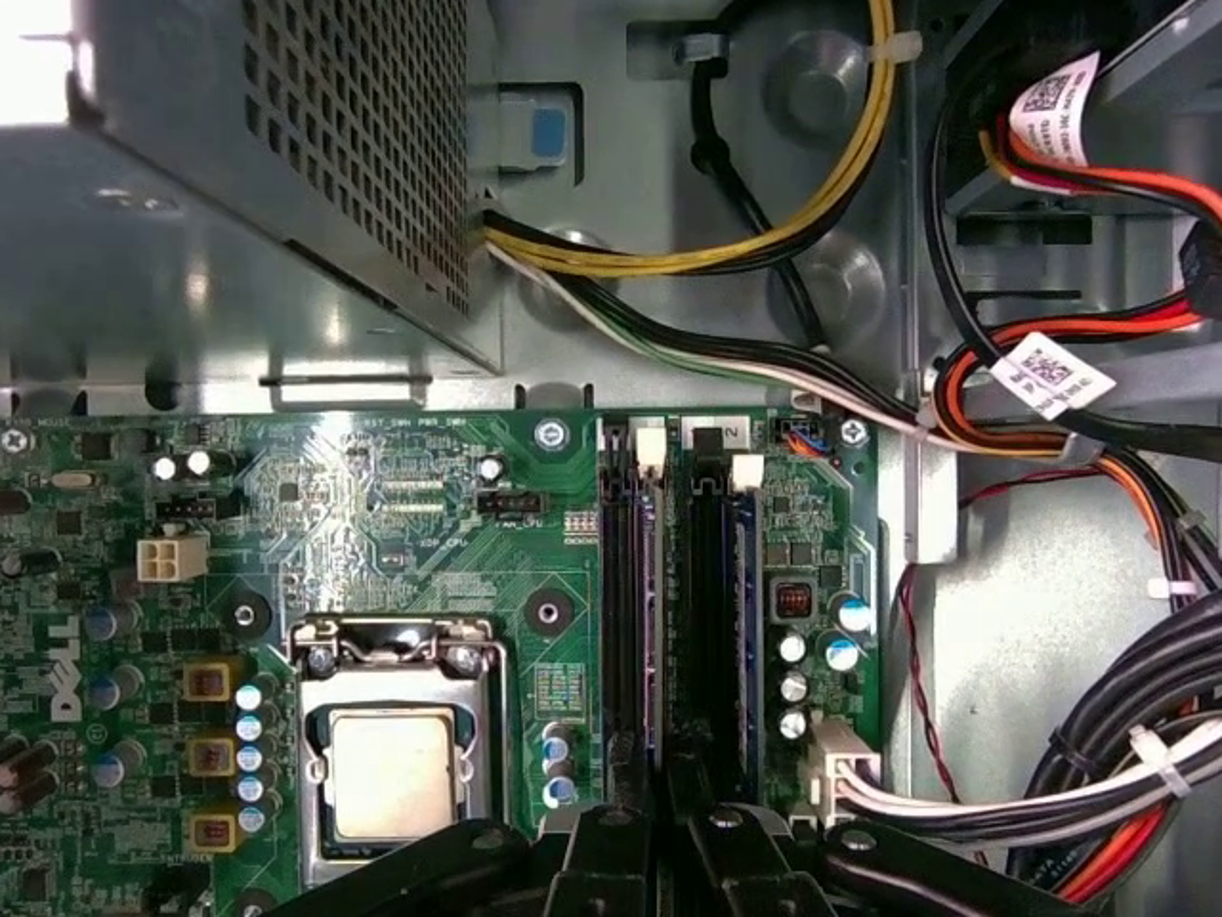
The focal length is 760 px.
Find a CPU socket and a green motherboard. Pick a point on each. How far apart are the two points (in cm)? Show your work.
CPU socket: pixel (401, 696), depth ≈ 18.0 cm
Green motherboard: pixel (302, 640), depth ≈ 18.1 cm
Offset in the image plane ≈ 2.8 cm
Depth offset = 18.1 - 18.0 = 0.1 cm
Distance = √(offset in the image plane² + depth offset²) = √(2.8² + 0.1²) = 2.8 cm
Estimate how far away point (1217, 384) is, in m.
0.094
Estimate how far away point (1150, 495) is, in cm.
15.0
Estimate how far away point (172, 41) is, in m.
0.050
